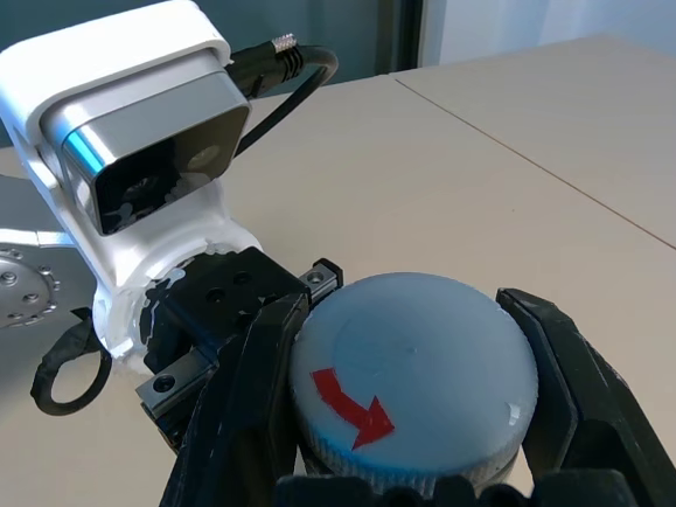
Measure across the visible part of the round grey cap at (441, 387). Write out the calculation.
Physical size ≈ 4.9 cm
Opposite edges: (290, 364), (536, 403)
Apparent size = √((536 − 290)² + (403 − 364)²) = 249 px
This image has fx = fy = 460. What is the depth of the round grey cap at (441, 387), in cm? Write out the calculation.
Depth = focal length × physical size ÷ apparent size = 460 × 4.9 ÷ 249 = 9.1 cm
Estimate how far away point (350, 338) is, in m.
0.097
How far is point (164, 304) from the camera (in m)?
0.127
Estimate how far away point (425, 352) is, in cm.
9.5
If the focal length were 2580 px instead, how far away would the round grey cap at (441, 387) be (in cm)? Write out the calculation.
Depth = focal length × physical size ÷ apparent size = 2580 × 4.9 ÷ 249 = 50.8 cm
